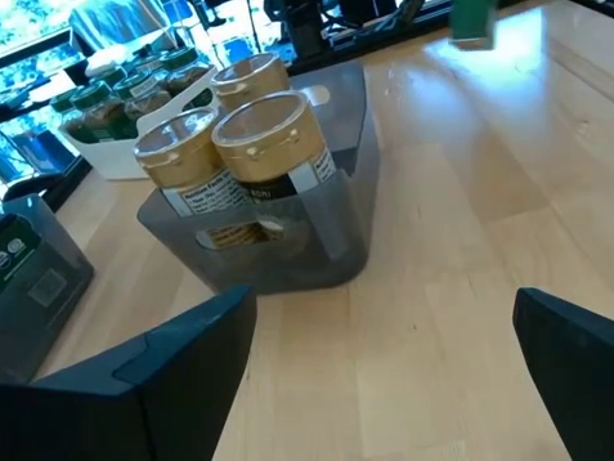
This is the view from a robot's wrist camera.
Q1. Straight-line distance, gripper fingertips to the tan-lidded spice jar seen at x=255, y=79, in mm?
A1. That's about 242 mm.

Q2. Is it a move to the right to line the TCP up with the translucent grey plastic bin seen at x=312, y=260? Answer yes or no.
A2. No

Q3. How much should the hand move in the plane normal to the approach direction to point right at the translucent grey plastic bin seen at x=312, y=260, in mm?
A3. Go 33 mm to the left and 49 mm down.

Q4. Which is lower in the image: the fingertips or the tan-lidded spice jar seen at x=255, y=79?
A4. In the image, the fingertips appear lower than the tan-lidded spice jar seen at x=255, y=79.

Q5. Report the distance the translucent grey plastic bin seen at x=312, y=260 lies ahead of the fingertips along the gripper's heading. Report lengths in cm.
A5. 14.4 cm ahead.

